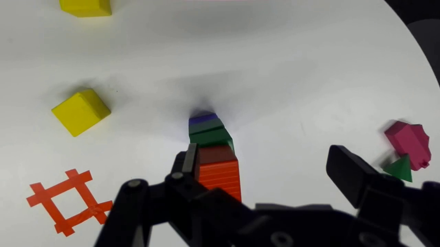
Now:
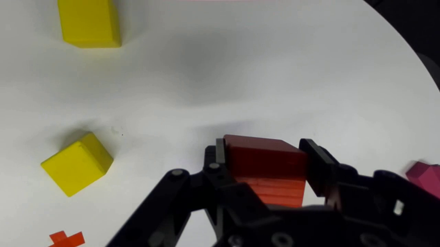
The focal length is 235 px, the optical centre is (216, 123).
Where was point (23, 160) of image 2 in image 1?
[41, 110]
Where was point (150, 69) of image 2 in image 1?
[137, 34]
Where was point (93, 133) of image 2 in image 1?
[93, 89]
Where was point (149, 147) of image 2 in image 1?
[139, 102]
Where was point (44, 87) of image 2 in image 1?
[52, 51]
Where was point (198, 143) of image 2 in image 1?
[181, 99]
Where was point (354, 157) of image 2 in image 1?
[330, 115]
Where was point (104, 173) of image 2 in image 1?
[100, 118]
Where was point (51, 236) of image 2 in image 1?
[66, 172]
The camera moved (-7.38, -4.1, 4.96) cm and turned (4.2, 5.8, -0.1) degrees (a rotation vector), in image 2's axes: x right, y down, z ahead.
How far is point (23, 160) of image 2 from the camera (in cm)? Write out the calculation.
In image 1: (41, 110)
Lens distortion: small
With the camera's turn undone = (41, 110) rotated by (-4.2, -5.8, 0.1) degrees = (1, 127)
Disparity in y = 127 - 160 = -33 px
Pixels from centre = 127 - 123 = 4 px
Depth = (focal length · move down - pixels from centre · move ahead) / disparity = (235 · (-4.1) - 4 · 4.96) / (-33) = (-963.5 - 19.84) / (-33) = -983.34 / (-33) = 29.8 cm
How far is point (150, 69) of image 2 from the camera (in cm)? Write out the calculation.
In image 1: (137, 34)
Lens distortion: small
With the camera's turn undone = (137, 34) rotated by (-4.2, -5.8, 0.1) degrees = (112, 50)
Disparity in x = 112 - 150 = -38 px
Pixels from centre = 112 - 216 = -104 px
Depth = (focal length · move right - pixels from centre · move ahead) / disparity = (235 · (-7.38) - (-104) · 4.96) / (-38) = (-1734.3 - (-515.84)) / (-38) = -1218.46 / (-38) = 32.1 cm
